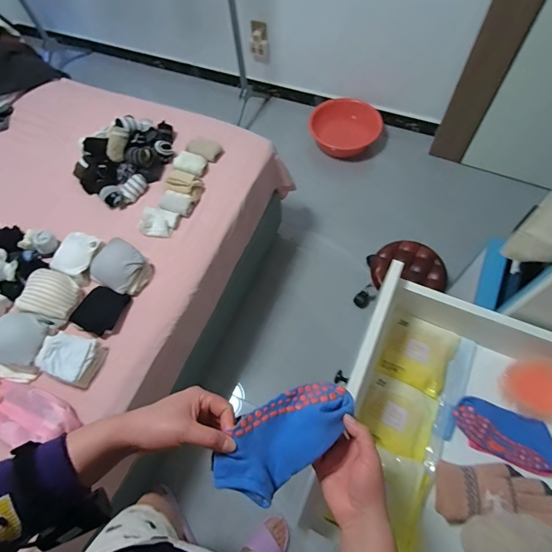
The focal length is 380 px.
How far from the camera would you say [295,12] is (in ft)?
5.933

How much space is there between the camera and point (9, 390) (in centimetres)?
90.3

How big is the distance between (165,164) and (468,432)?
1094 millimetres

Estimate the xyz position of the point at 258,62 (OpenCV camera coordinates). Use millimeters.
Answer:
(-97, -1170, 2049)

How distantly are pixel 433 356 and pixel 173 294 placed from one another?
678 mm

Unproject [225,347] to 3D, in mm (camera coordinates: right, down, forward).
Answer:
(-233, 329, 1749)

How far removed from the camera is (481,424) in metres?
0.714

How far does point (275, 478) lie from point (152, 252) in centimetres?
80.9

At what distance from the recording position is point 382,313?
0.681 metres

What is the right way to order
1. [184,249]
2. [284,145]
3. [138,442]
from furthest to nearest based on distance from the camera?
1. [284,145]
2. [184,249]
3. [138,442]

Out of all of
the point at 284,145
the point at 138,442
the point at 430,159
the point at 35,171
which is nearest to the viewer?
the point at 138,442

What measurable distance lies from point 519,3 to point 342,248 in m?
1.063

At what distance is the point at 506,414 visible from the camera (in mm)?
709

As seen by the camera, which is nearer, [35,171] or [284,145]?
[35,171]

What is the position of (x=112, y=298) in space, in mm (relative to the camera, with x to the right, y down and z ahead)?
(-445, 61, 1015)

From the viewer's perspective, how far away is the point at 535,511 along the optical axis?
64.1cm

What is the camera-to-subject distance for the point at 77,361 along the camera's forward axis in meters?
0.902

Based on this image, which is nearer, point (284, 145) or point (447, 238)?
point (447, 238)

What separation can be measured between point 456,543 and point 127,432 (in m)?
0.575

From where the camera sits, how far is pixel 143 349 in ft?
3.225

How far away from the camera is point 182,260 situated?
43.11 inches

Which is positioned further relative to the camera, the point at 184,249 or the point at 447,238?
the point at 447,238

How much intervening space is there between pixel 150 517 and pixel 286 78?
2.066 m
